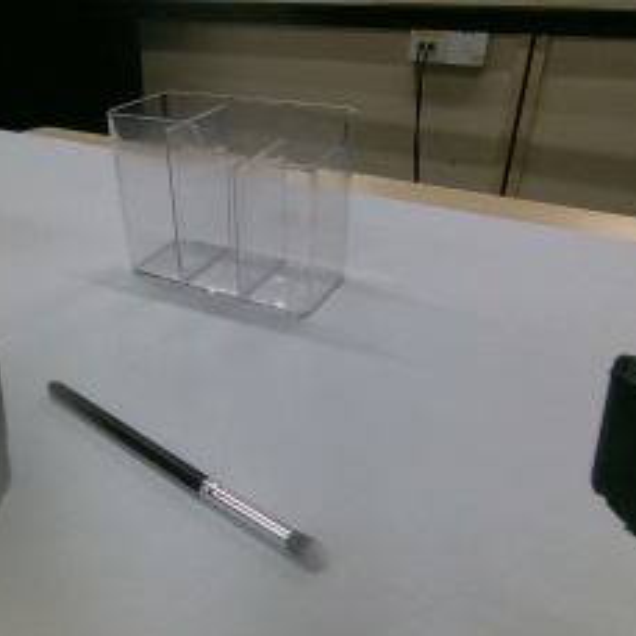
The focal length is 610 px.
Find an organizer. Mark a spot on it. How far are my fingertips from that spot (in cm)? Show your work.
Where the fingertips would meet: pixel (291, 366), depth: about 11.2 cm
Organizer: pixel (234, 165), depth: about 30.5 cm
Ahead = object depth - fingertip depth = 30.5 - 11.2 = 19.3 cm
Right of the fingertips: about -1.3 cm
Down from the fingertips: about -9.0 cm
Straight-line distance = sqrt(ahead^2 + right^2 + down^2) = sqrt(19.3^2 + (-1.3)^2 + (-9.0)^2) = 21.3 cm
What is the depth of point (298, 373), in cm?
29.3
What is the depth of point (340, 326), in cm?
32.5
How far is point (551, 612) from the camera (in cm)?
18.5
